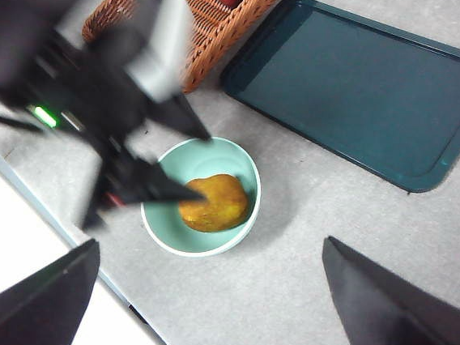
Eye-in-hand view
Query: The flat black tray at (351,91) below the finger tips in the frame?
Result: No.
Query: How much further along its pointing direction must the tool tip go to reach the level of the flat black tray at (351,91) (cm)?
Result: 29.6 cm in the pointing direction.
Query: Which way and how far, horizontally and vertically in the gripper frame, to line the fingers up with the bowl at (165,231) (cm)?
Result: Move the gripper 4.6 cm left and 12.2 cm down.
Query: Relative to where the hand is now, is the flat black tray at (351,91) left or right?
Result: Right, judging by the image.
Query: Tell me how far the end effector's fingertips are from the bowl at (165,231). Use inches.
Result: Around 9.6 in to the bowl at (165,231).
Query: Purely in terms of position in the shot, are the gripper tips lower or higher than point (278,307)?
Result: In the shot, the gripper tips appear higher than point (278,307).
